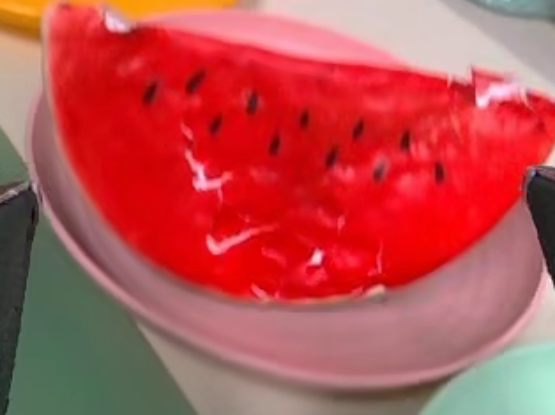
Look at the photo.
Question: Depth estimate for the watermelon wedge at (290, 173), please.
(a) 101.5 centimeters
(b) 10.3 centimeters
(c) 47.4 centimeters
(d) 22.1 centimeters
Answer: d

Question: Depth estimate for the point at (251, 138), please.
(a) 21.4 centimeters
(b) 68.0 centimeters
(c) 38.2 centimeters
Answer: a

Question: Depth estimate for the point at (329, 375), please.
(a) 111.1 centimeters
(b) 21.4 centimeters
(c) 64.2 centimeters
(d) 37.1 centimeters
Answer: b

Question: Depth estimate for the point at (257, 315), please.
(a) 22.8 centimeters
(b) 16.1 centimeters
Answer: a

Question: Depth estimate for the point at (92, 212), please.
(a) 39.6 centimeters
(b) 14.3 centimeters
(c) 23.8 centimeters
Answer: c

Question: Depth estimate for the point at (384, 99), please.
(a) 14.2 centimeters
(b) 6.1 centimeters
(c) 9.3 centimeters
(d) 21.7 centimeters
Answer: d

